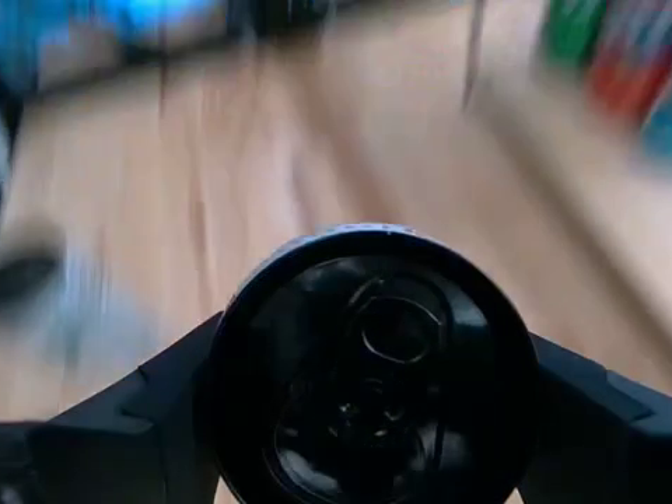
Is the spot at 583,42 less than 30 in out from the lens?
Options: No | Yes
Yes

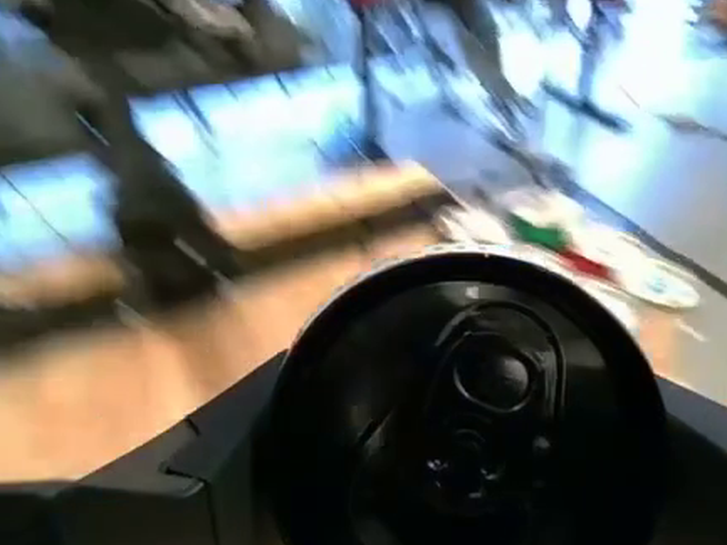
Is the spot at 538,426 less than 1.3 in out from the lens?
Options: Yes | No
No

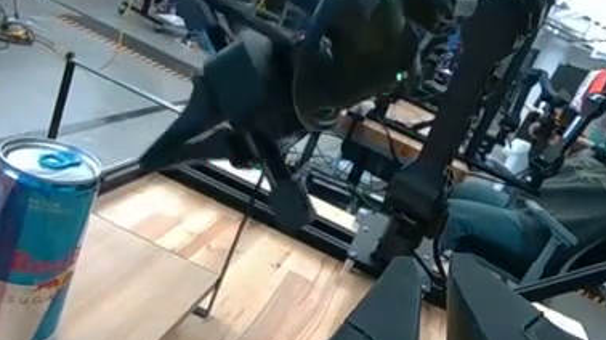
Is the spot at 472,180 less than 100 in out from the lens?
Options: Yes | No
Yes

